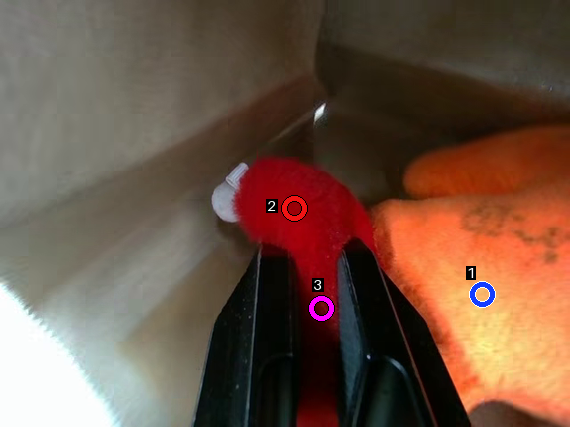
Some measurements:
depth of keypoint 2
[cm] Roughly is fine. It's 9 cm away.
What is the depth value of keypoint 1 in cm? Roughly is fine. About 9 cm from the camera.
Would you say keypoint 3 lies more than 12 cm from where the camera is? no
